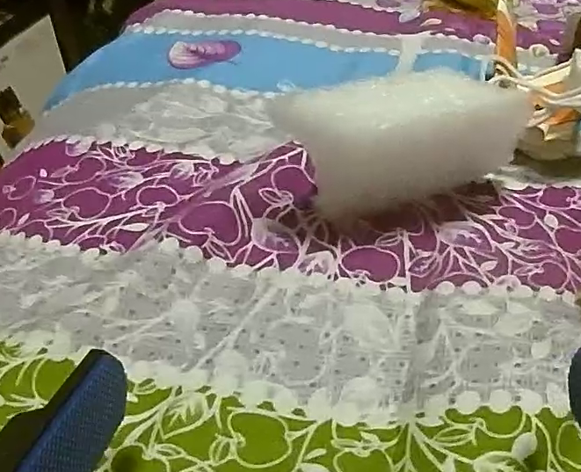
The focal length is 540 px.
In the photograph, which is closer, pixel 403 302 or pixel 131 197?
pixel 403 302

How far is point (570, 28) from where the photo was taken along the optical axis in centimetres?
28.9

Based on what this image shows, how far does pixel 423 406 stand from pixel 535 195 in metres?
0.109

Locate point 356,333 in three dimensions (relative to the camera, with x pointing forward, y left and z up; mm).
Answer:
(159, -19, -29)

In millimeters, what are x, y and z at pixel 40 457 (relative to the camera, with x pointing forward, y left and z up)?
(77, 42, -37)

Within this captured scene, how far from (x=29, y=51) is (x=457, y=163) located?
0.914 meters

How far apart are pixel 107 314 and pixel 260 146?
0.100 m

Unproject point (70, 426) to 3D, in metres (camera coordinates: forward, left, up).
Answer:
(0.089, 0.041, -0.035)

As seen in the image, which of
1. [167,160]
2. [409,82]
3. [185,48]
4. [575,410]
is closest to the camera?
[575,410]

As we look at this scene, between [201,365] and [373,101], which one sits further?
[373,101]

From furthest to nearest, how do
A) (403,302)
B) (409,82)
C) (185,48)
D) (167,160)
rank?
(185,48), (167,160), (409,82), (403,302)

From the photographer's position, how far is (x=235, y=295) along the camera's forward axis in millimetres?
168

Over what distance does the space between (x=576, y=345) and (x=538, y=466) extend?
4.8 centimetres

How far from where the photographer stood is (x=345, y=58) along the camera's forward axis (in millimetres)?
284

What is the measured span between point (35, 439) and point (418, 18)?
0.331 meters

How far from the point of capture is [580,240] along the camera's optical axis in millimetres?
182

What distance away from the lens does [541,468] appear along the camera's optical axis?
0.115 metres

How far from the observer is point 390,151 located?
183 mm

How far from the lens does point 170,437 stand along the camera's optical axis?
13.1cm

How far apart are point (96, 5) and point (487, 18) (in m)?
0.921

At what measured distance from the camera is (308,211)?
19.7 centimetres

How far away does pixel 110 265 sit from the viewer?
0.176m
